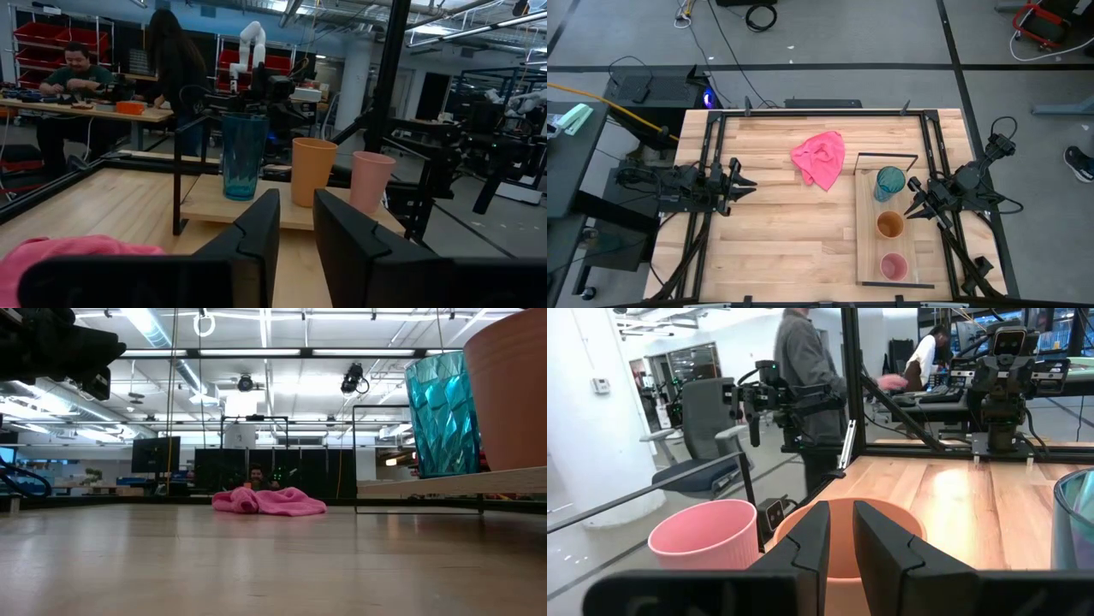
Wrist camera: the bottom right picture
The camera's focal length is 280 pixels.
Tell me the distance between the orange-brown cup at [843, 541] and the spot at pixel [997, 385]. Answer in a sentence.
The distance separating the orange-brown cup at [843, 541] and the spot at pixel [997, 385] is roughly 20.2 inches.

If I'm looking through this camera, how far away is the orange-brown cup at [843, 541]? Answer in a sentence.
In camera coordinates, the orange-brown cup at [843, 541] has a depth of 7.8 inches.

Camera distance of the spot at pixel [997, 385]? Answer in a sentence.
Seen from the camera, the spot at pixel [997, 385] lies at a depth of 21.1 inches.

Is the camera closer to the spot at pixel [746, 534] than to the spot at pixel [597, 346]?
Yes.

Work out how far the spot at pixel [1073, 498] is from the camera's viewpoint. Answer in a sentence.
The spot at pixel [1073, 498] appears at a camera distance of 4.4 inches.

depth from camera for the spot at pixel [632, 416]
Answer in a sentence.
In camera coordinates, the spot at pixel [632, 416] has a depth of 84.6 inches.

